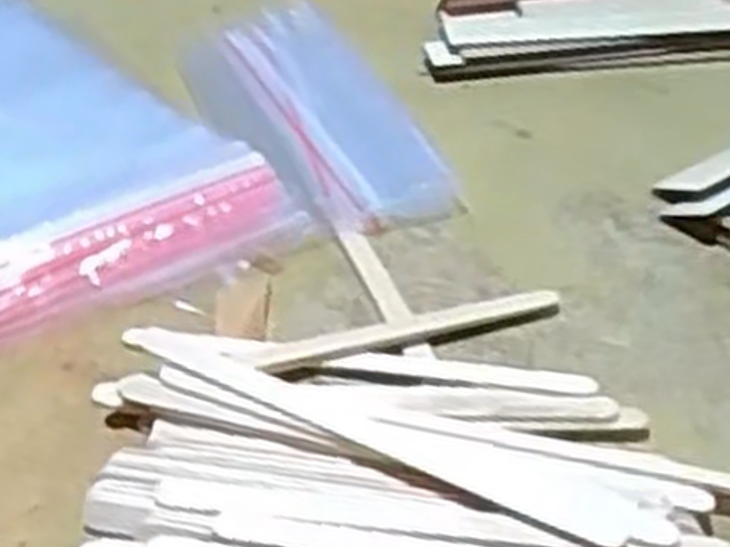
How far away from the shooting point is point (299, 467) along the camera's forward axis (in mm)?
391

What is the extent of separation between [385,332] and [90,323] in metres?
0.105

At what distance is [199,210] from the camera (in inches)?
19.54

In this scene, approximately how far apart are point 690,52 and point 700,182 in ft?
0.407

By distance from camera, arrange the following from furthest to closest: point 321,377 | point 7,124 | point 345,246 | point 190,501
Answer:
point 7,124
point 345,246
point 321,377
point 190,501

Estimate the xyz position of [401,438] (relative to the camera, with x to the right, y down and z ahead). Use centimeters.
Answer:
(1.1, 5.0, 40.0)

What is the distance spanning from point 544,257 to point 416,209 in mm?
54

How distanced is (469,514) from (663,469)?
0.062 m

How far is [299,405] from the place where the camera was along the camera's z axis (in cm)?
40.7

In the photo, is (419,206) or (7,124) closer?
(419,206)

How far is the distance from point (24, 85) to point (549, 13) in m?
0.256

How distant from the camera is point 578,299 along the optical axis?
1.570 ft

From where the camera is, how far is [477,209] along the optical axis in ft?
1.700

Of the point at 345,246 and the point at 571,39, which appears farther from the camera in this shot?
the point at 571,39

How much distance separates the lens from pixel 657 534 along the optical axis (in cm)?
37.6

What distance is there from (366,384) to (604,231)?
5.24 inches

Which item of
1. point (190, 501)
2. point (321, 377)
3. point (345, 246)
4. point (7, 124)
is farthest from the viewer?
point (7, 124)

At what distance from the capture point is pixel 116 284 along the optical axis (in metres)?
0.471

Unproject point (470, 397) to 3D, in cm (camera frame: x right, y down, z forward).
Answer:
(3.3, 3.9, 42.7)

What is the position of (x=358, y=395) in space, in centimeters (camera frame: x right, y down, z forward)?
(-0.3, 3.9, 42.1)

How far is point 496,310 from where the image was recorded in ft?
1.536

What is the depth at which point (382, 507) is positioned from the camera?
0.378 meters

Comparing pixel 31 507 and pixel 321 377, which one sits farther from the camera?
pixel 321 377
